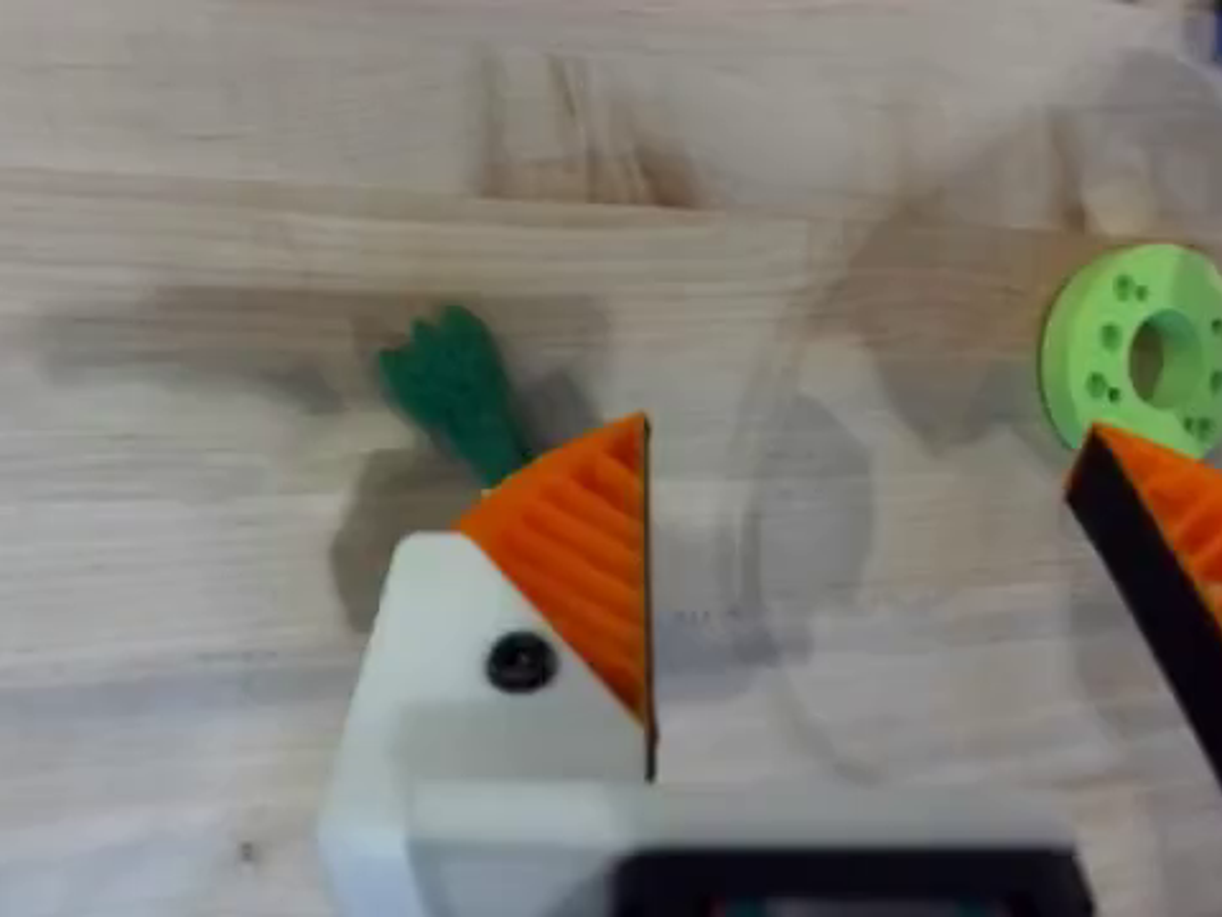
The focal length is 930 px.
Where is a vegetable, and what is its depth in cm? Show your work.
Pixel: (456, 396)
Opposite edges: (425, 431), (506, 361)
Apparent size = √((506 − 425)² + (431 − 361)²) = 107 px
True size ≈ 3.5 cm
Distance from the camera = focal length × true size / apparent size = 930 × 3.5 / 107 = 30.4 cm
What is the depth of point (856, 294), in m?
0.350
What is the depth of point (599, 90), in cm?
32.2
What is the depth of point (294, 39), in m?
0.292
